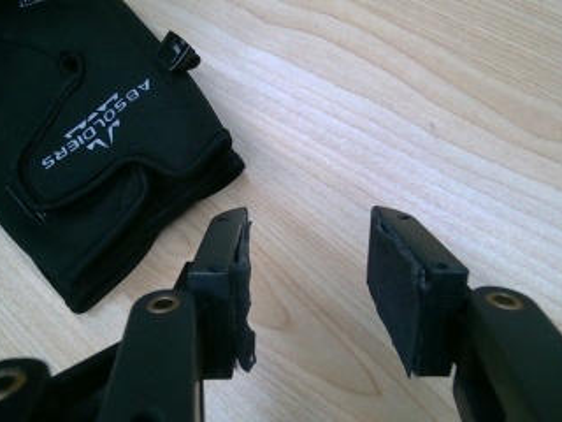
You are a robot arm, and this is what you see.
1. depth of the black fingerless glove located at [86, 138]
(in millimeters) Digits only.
143
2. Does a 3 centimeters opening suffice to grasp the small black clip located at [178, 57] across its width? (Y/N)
Y
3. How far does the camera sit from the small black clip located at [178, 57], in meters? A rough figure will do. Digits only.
0.15
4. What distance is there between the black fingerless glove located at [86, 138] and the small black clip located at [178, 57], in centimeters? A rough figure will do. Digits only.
5
